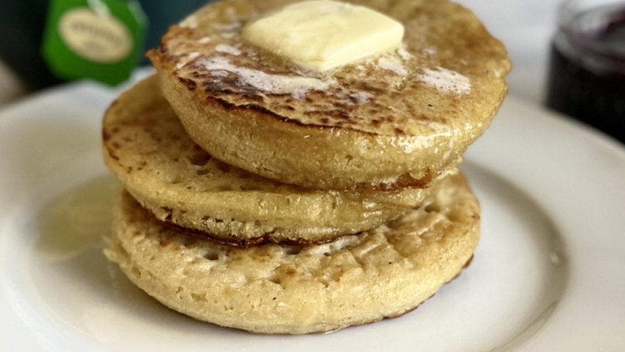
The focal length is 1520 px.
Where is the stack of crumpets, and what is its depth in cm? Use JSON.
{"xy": [304, 158], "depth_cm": 35.0}
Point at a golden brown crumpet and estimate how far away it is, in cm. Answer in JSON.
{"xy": [305, 270], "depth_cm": 36.2}
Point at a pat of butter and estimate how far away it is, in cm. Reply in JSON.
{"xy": [325, 34], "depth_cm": 37.6}
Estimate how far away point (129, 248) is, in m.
0.37
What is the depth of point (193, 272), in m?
0.36
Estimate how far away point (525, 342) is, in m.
0.36
